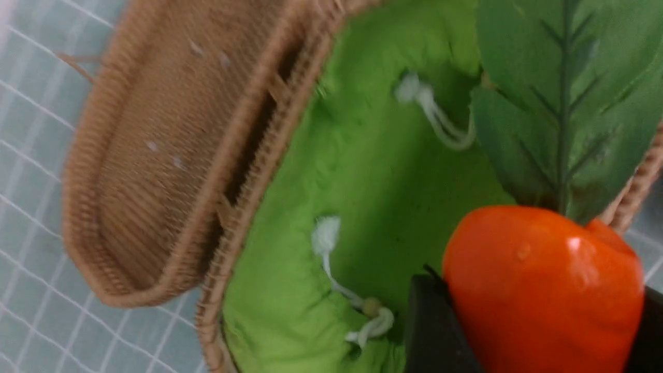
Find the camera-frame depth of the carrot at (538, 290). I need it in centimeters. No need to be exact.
9 cm or so.
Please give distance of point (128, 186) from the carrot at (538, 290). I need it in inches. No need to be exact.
Best guess: 12 in.
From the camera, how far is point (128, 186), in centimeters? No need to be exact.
Roughly 34 cm.
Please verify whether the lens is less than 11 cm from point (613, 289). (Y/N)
Y
